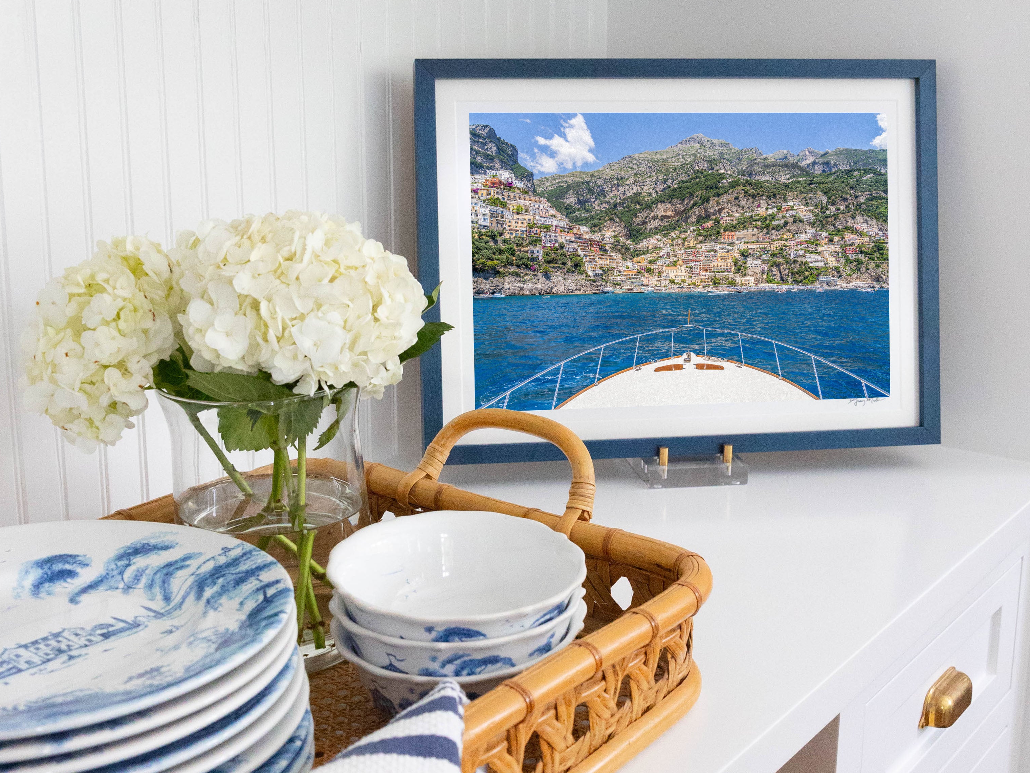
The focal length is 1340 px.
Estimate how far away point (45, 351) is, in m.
0.82
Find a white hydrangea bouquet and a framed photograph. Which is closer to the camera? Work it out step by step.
White hydrangea bouquet: pixel (234, 361), depth ≈ 79.4 cm
Framed photograph: pixel (682, 252), depth ≈ 126.5 cm
Comparison: 79.4 < 126.5
Closer: white hydrangea bouquet
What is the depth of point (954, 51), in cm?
128.0
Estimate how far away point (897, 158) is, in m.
1.28
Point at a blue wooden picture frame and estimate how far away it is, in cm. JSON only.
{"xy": [685, 71], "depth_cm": 123.6}
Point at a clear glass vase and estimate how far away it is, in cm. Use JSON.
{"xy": [274, 486], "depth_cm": 87.2}
